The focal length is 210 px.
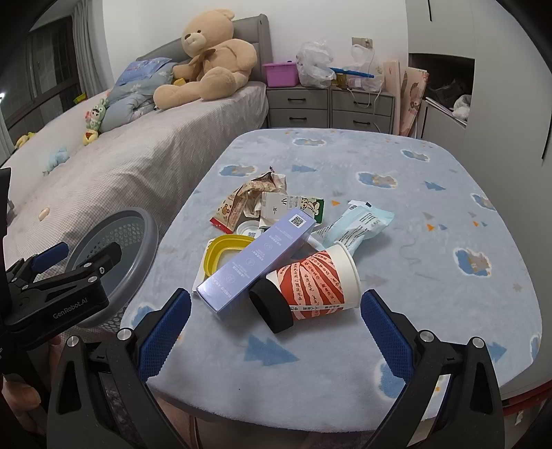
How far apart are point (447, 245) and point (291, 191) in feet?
0.940

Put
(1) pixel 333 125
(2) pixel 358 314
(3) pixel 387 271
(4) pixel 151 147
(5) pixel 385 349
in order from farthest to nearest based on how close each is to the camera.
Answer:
(1) pixel 333 125
(4) pixel 151 147
(3) pixel 387 271
(2) pixel 358 314
(5) pixel 385 349

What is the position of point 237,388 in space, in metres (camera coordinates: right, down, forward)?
(-0.039, 0.155, 0.165)

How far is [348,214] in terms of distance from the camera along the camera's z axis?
25.9 centimetres

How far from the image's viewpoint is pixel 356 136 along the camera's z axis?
0.546 meters

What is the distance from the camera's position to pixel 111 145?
66.2 centimetres

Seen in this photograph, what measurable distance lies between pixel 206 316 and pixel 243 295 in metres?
0.072

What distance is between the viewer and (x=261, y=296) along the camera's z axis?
0.179 m

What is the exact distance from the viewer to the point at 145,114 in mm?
1146

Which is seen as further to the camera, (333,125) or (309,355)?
(333,125)

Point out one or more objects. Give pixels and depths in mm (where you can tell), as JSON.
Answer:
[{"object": "milk carton", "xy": [293, 206]}, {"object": "lilac box", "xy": [257, 259], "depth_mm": 205}, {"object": "yellow lid", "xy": [226, 250], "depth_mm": 289}, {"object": "snack wrapper", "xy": [242, 200], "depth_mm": 308}, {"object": "red-and-white paper cup", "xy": [312, 283], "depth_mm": 181}, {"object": "pale blue packet", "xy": [359, 225], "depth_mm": 247}]

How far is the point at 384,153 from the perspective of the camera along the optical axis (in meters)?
0.463

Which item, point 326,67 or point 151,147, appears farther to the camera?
point 326,67

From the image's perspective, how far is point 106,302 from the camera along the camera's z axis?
9.7 centimetres

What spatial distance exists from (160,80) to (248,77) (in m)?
0.671

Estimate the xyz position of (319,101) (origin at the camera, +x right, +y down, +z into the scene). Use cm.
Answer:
(30.7, -92.3, 128.3)

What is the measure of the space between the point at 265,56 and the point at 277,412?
6.448 feet

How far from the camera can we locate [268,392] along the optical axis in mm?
161
